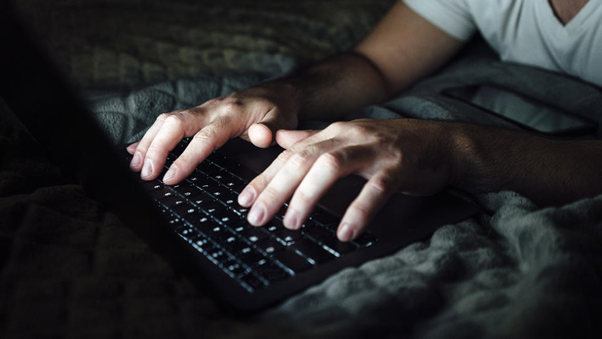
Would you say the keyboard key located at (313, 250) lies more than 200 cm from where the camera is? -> no
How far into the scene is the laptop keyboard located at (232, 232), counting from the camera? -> The depth is 68.9 cm.
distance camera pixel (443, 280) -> Somewhere near 62.3 cm.
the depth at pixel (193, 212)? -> Somewhere near 73.0 cm.
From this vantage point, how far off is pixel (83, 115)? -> I'd say 55.1 cm.
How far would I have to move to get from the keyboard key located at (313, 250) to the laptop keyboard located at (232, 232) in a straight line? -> Straight line: 8.3 cm.
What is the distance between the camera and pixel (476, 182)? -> It's 79.5 cm away.
